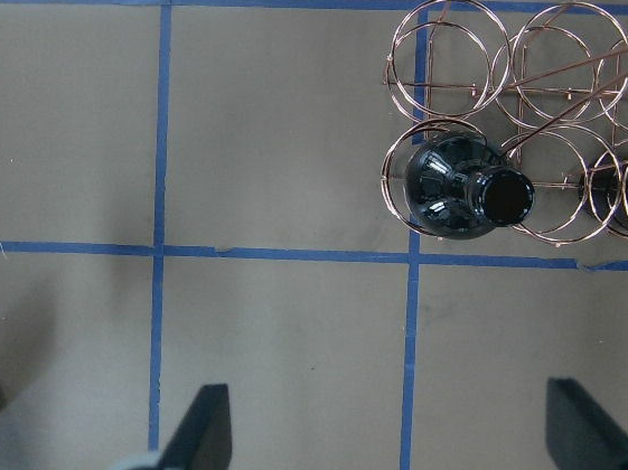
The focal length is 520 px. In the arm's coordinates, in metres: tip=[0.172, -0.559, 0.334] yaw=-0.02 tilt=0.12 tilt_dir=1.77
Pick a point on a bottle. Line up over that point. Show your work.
Bottle: pixel (467, 190)
Spot straight below the gripper: (370, 272)
Offset right in the picture: about 0.046 m
Offset up in the picture: about 0.066 m
Picture right, in the arm's axes = (cos(yaw), sin(yaw)) = (cos(-0.02), sin(-0.02)) = (1.000, -0.020)
Picture up, in the arm's axes = (-sin(yaw), cos(yaw)) = (0.020, 1.000)
Move = offset right * picture right + offset up * picture up = 0.046 * (1.000, -0.020) + 0.066 * (0.020, 1.000) = (0.047, 0.065) m
New position = tip + move = (0.172, -0.559) + (0.047, 0.065) = (0.219, -0.494) m
Distance to move = sqrt(0.047^2 + 0.065^2) = 0.080 m
Lined up before the move (within 0.02 m)? 0.080 >= 0.02, so no
